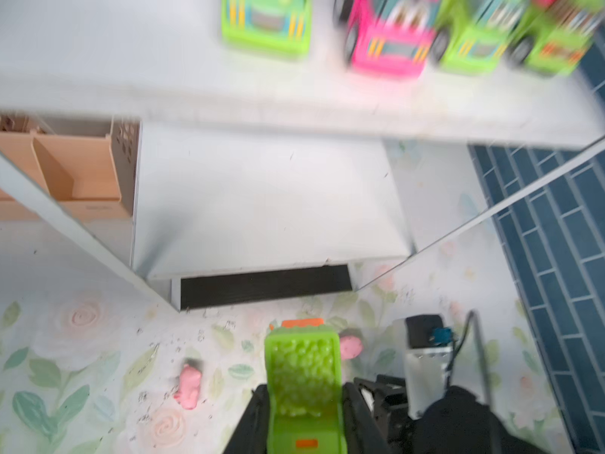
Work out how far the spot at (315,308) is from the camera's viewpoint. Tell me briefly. The spot at (315,308) has a depth from the camera of 41.0 centimeters.
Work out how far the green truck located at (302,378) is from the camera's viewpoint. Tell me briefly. The green truck located at (302,378) has a depth from the camera of 8.3 centimeters.
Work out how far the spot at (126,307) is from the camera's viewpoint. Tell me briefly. The spot at (126,307) has a depth from the camera of 34.7 centimeters.
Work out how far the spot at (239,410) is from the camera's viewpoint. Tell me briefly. The spot at (239,410) has a depth from the camera of 33.1 centimeters.
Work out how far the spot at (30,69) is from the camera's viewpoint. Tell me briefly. The spot at (30,69) has a depth from the camera of 7.3 centimeters.
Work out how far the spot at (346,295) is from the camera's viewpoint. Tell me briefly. The spot at (346,295) has a depth from the camera of 43.2 centimeters.
